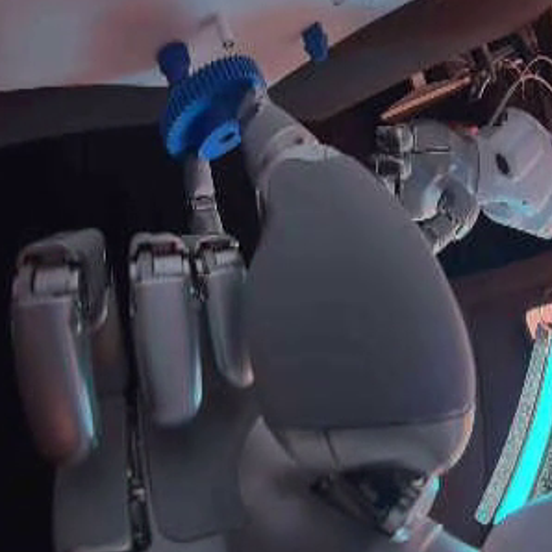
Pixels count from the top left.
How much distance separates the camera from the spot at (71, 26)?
6.7 cm
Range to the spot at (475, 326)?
196.7 cm
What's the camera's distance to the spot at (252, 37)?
15.1 cm
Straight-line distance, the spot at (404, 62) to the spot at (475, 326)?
244.6 cm
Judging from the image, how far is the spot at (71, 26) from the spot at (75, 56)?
2.2 cm
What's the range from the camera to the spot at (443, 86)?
109.2 cm
